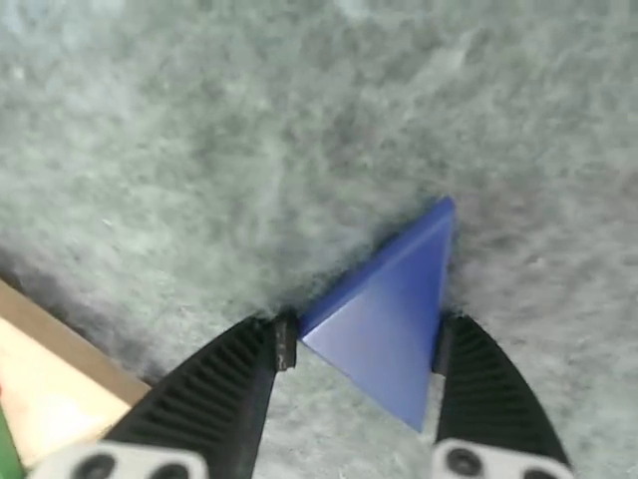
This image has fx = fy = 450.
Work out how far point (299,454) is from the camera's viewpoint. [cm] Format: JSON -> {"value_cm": 14.3}
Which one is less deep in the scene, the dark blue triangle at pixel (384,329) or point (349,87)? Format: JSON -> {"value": "point (349,87)"}
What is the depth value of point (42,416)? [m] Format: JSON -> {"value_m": 0.132}
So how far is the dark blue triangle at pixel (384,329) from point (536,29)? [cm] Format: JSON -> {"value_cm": 7.1}
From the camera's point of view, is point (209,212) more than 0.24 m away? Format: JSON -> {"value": false}
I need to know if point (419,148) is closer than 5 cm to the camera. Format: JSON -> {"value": false}
